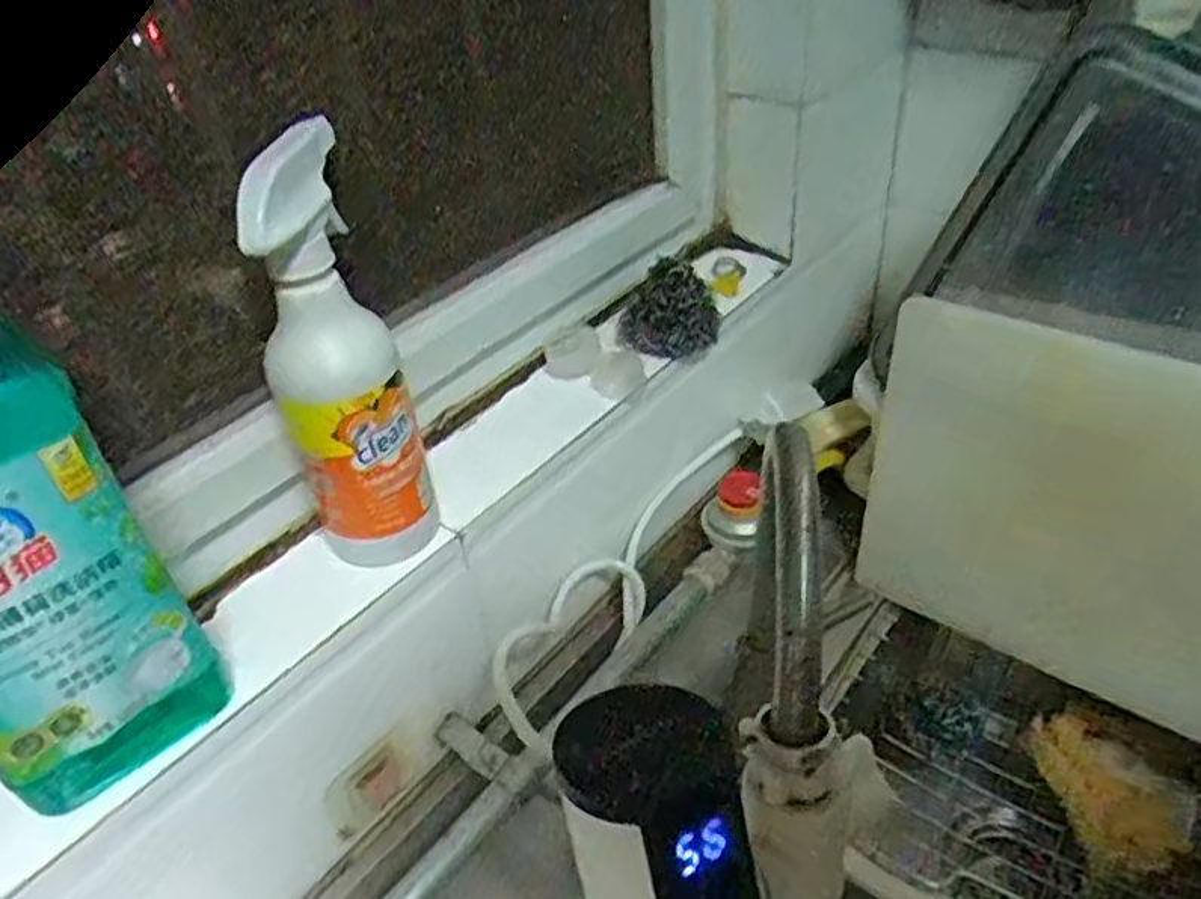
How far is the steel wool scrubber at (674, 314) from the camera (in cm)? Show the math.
Edges: (668, 256), (668, 360)
Physical size ≈ 7.5 cm
Size in pixels = 360 − 256 = 104 px
Focal length ≈ 870 px
Depth = focal length × physical size / size in pixels = 870 × 7.5 / 104 = 62.7 cm
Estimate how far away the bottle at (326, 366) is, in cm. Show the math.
Edges: (266, 145), (391, 564)
Physical size ≈ 22.6 cm
Size in pixels = √((391 − 266)² + (564 − 145)²) = 437 px
Depth = focal length × physical size / size in pixels = 870 × 22.6 / 437 = 45.0 cm
